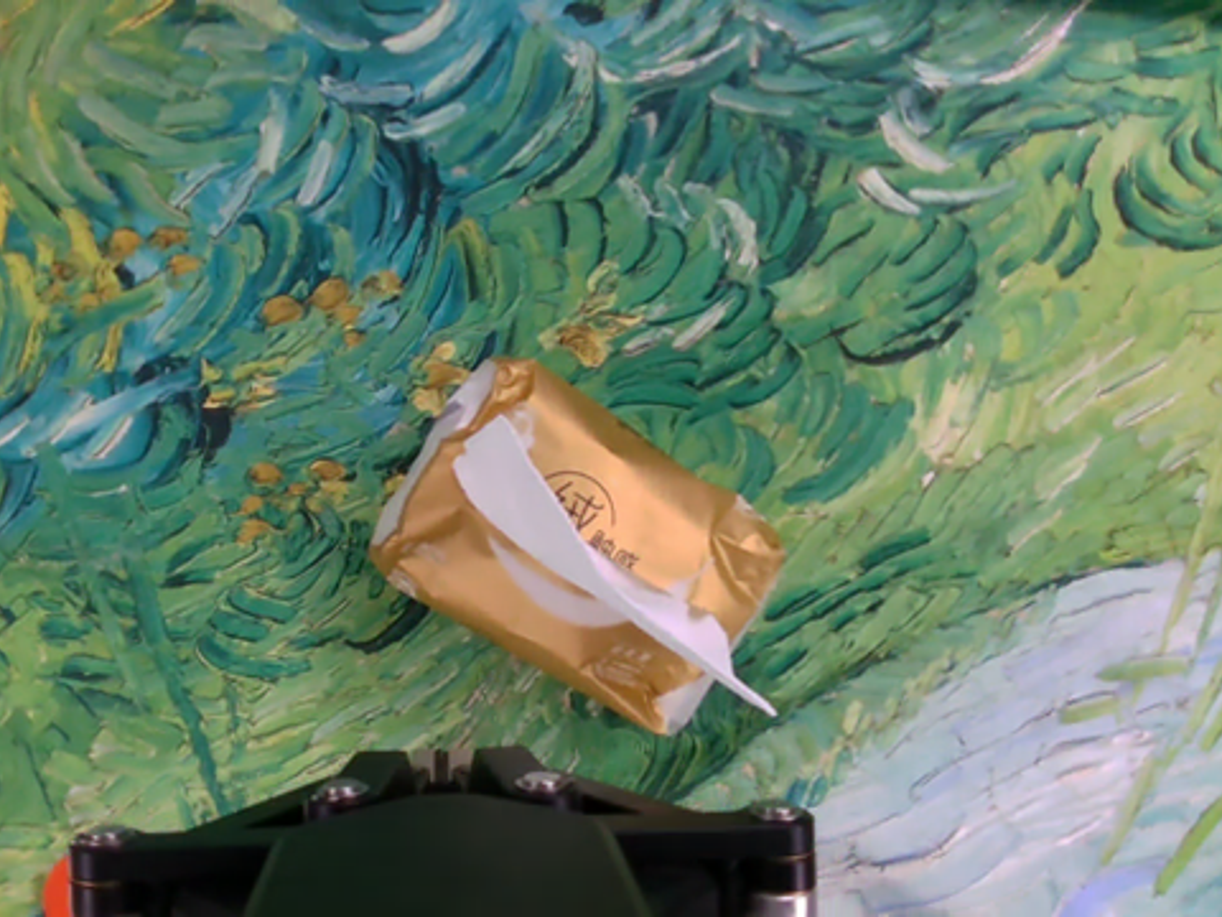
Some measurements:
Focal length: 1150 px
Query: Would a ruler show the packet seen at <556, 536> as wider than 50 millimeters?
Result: yes
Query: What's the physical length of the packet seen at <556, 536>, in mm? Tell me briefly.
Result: The estimate for the length of the packet seen at <556, 536> is 132 millimeters.
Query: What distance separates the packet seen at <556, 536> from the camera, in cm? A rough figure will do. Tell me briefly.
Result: Measured from the camera, the packet seen at <556, 536> is 35 centimeters away.
